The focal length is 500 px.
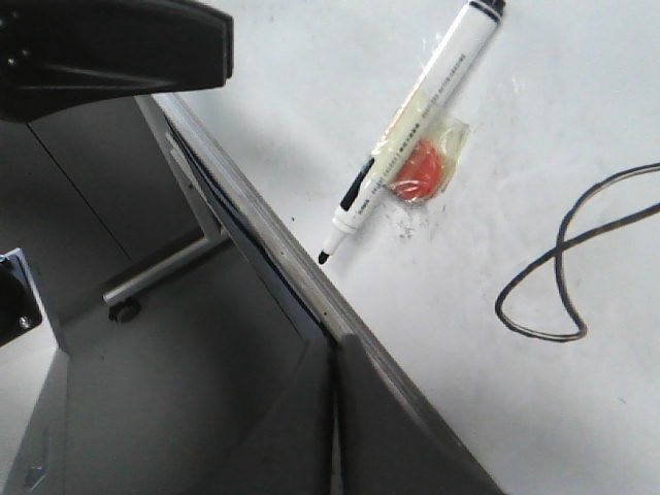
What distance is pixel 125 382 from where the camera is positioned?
4.456 ft

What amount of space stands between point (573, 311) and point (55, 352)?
1.234 ft

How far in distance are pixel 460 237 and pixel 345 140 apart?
8.5 centimetres

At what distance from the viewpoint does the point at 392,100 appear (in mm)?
250

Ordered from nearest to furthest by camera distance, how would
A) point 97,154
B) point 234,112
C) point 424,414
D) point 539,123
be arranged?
point 539,123 → point 424,414 → point 234,112 → point 97,154

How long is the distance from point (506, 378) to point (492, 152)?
0.096 m

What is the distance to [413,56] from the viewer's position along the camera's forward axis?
23.9 centimetres

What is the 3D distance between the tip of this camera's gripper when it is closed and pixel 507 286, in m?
0.121

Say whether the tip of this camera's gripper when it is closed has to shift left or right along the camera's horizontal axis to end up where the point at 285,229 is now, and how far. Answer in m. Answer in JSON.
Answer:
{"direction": "left", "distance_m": 0.031}

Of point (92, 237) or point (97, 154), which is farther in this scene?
point (92, 237)

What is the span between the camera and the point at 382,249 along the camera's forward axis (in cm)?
25.9

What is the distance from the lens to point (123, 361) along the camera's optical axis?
1.381m

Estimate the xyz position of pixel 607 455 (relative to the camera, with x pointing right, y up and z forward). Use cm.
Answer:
(10.2, -8.1, 18.9)

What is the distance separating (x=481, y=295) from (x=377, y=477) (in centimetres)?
17.0

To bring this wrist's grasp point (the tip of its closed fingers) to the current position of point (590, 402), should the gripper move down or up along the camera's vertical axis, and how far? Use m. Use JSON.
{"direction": "down", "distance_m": 0.031}

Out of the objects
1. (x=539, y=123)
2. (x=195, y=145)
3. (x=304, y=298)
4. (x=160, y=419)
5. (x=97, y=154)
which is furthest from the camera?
(x=160, y=419)

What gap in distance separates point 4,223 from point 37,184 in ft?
0.385

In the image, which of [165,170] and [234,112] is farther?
[165,170]

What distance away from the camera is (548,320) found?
20.2 cm

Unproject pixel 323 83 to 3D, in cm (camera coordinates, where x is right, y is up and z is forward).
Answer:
(-0.6, 8.6, 28.2)

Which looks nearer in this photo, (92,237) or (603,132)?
(603,132)

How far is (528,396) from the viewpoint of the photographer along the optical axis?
0.209 meters

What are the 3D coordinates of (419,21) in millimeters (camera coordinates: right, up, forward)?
(39, 100, 236)

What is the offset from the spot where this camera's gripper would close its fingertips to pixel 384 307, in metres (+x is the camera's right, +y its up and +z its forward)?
(0.025, -0.005, 0.142)

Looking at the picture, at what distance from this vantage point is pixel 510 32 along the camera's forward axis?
20.6 cm

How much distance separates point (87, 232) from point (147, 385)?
1.427 feet

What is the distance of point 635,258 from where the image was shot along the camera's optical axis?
7.11 inches
